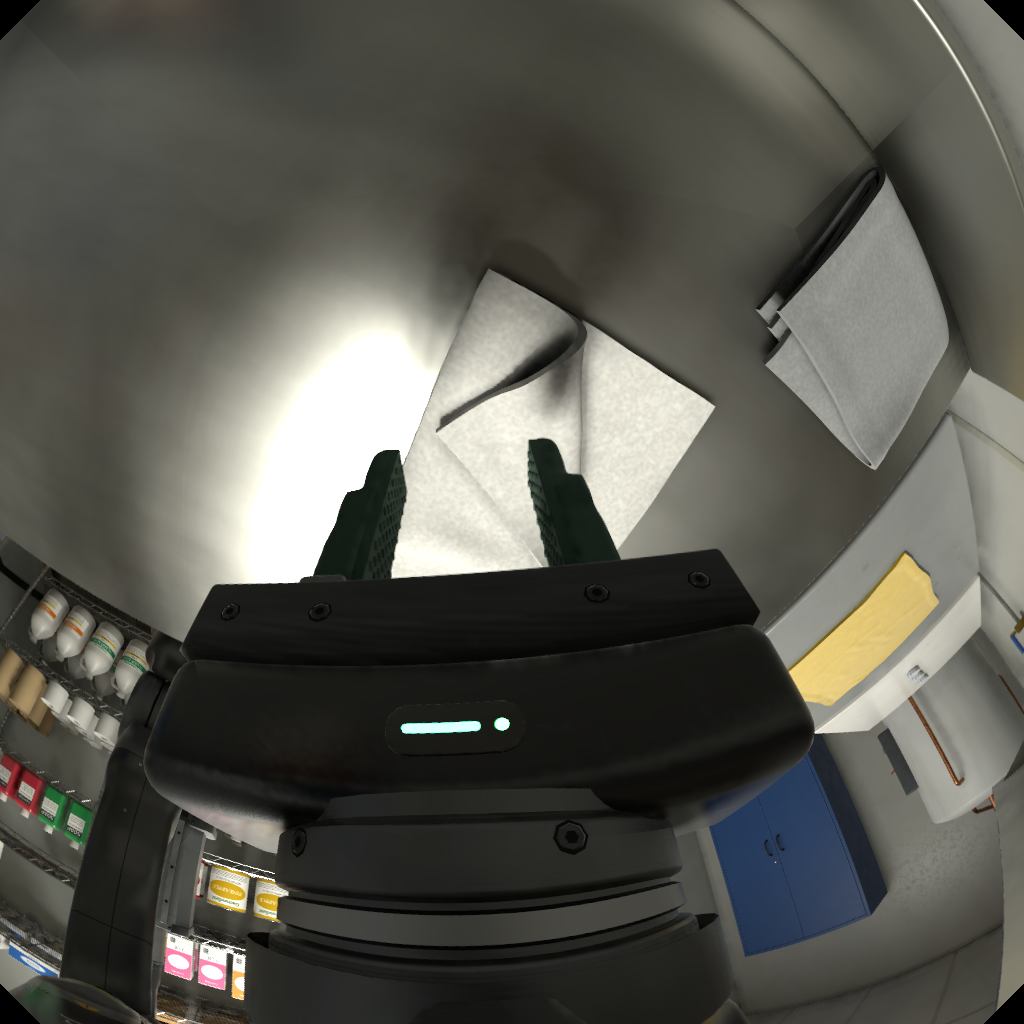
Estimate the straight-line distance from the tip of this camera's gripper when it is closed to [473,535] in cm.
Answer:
8.1

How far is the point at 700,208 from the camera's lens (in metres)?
0.151

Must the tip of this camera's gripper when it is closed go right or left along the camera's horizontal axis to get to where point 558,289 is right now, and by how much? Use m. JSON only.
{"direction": "right", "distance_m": 0.039}

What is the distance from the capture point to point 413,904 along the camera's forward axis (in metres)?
0.028

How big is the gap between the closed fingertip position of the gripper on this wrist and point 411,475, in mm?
60

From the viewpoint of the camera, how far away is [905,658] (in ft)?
1.997

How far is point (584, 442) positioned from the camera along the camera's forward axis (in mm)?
216

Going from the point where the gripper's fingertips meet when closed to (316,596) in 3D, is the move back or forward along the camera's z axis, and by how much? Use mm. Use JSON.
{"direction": "back", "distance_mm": 89}

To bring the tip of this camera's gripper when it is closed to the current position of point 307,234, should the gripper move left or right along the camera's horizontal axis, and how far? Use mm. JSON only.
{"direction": "left", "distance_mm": 74}

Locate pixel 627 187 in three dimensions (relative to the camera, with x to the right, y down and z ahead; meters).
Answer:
(0.052, -0.147, 0.146)

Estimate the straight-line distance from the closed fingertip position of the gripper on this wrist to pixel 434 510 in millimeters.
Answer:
66

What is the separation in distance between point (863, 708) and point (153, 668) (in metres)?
1.460

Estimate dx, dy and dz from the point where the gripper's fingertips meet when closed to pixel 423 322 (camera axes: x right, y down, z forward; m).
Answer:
(-0.023, -0.069, 0.015)

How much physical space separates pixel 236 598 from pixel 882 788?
334.9 cm

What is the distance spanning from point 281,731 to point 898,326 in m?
0.333

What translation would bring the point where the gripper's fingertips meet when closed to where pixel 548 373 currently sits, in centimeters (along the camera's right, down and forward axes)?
(3.3, -4.0, 0.6)

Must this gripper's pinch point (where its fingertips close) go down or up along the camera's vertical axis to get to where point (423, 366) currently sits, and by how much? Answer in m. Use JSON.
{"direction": "up", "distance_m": 0.052}

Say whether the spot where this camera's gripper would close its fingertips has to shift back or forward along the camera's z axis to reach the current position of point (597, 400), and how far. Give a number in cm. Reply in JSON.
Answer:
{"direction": "forward", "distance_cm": 4.1}

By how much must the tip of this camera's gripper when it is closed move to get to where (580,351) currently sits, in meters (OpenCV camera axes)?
(0.047, -0.050, 0.006)

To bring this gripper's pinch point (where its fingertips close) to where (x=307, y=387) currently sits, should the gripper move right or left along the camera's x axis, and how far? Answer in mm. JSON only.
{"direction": "left", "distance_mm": 85}
